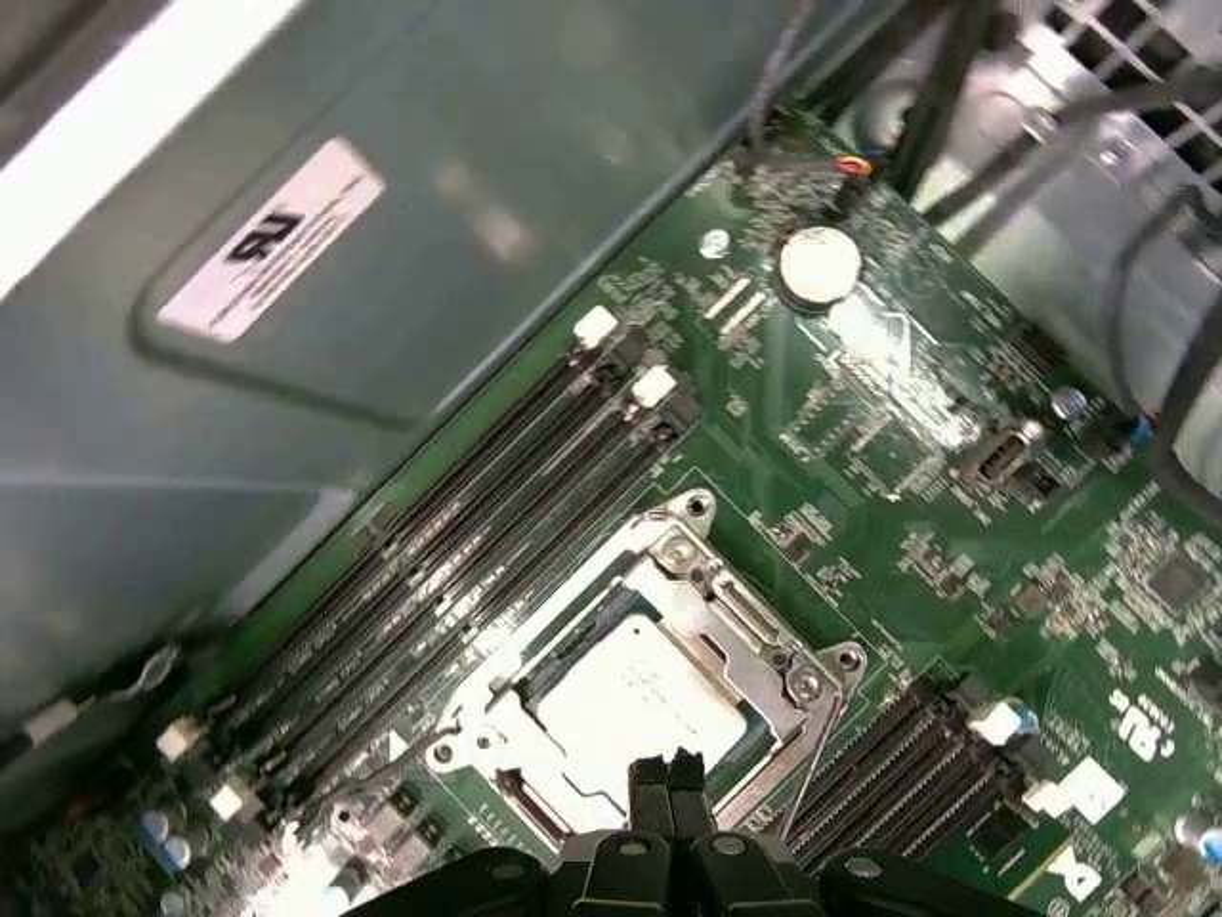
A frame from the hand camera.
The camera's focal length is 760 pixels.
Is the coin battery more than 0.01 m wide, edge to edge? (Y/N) Y.
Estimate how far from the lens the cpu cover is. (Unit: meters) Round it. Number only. 0.19
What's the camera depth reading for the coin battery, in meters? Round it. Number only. 0.19
